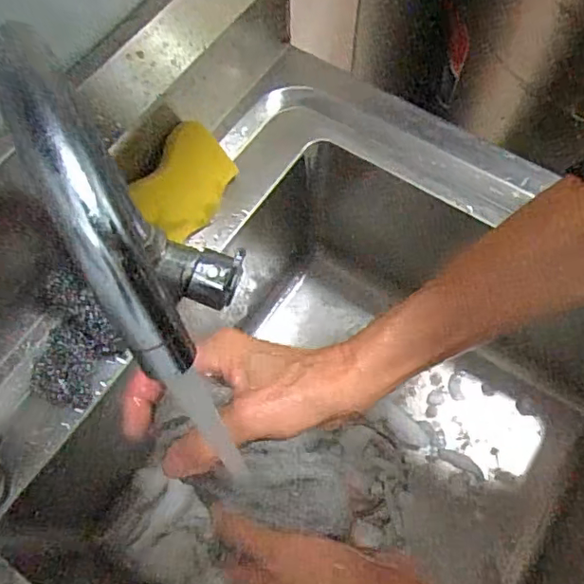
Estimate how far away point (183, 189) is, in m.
0.483
